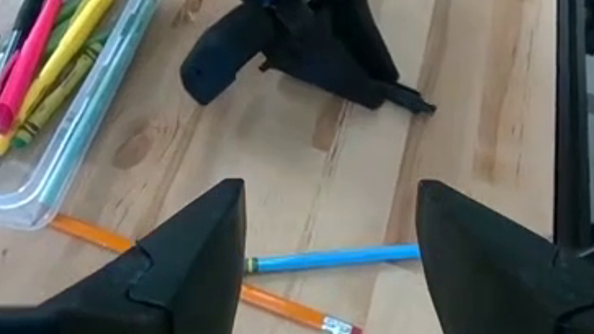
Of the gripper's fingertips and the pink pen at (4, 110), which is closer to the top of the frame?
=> The pink pen at (4, 110).
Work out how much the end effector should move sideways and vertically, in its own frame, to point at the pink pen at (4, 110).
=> Left 17.3 cm, down 4.4 cm.
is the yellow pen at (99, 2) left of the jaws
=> Yes.
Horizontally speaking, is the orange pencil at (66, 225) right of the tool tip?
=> No.
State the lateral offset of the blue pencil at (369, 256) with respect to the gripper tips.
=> Right 3.2 cm.
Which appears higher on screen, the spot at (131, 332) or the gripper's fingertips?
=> The gripper's fingertips.
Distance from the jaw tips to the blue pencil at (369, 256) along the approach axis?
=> 14.6 cm.
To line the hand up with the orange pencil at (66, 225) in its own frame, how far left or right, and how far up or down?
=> Left 13.1 cm, down 9.6 cm.
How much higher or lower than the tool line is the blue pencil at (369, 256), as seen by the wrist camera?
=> Down 11.3 cm.
